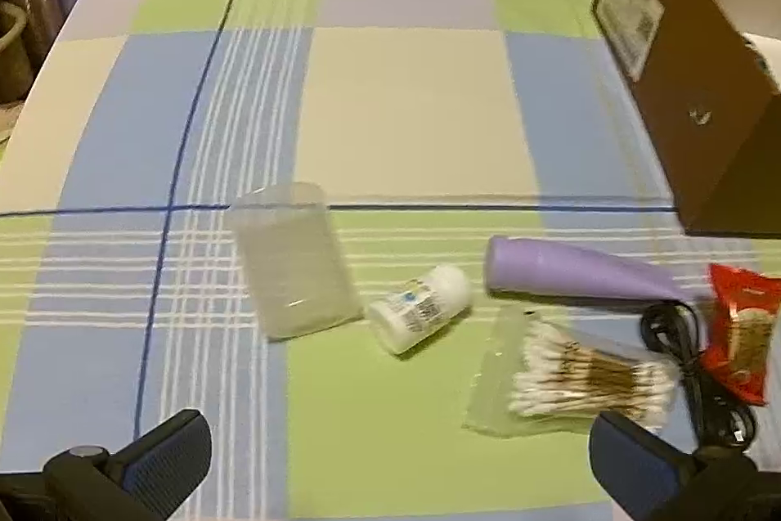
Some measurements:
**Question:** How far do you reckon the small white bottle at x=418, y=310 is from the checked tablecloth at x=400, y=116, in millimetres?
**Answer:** 159 mm.

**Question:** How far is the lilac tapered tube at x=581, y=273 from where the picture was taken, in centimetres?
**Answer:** 30.7 cm.

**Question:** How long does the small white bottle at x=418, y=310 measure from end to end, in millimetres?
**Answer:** 53 mm.

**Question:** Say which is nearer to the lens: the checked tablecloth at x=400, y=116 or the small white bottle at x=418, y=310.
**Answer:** The small white bottle.

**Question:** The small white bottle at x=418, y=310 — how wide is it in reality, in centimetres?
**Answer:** 2.7 cm.

